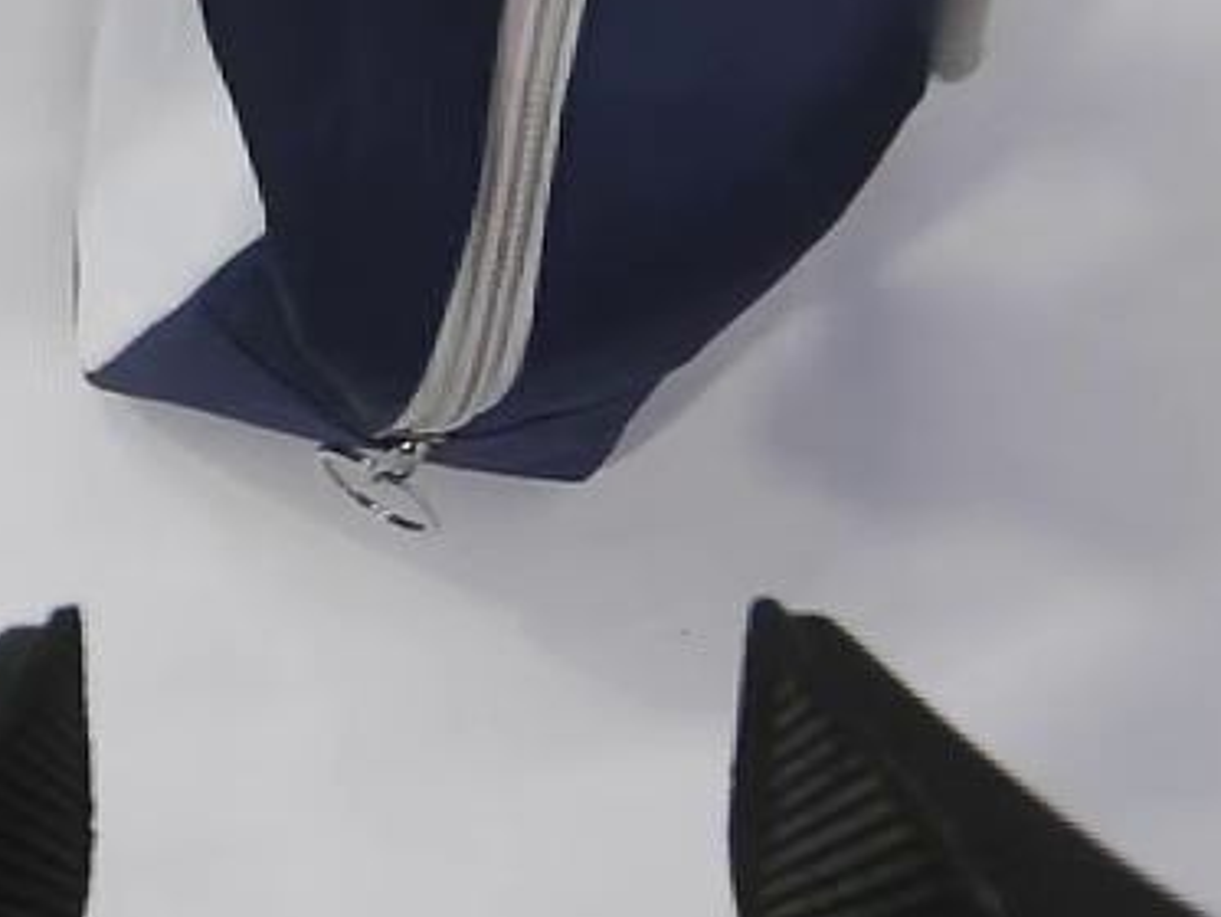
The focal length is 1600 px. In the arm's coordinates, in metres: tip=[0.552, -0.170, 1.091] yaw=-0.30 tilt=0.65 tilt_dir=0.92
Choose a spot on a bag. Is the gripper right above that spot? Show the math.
Bag: pixel (518, 21)
Going straight down, the gripper lands at: (96, 691)
Error right in the picture ≈ 0.042 m
Error up in the picture ≈ 0.097 m
Picture right, in the arm's axes = (cos(yaw), sin(yaw)) = (cos(-0.30), sin(-0.30)) = (0.955, -0.296)
Picture up, in the arm's axes = (-sin(yaw), cos(yaw)) = (0.296, 0.955)
Move = error right * picture right + error up * picture up = 0.042 * (0.955, -0.296) + 0.097 * (0.296, 0.955) = (0.069, 0.080) m
Target = tip + move = (0.552, -0.170) + (0.069, 0.080) = (0.621, -0.090) m
Distance to move = sqrt(0.069^2 + 0.080^2) = 0.106 m
Lined up (within 0.02 m)? 0.106 >= 0.02, so no
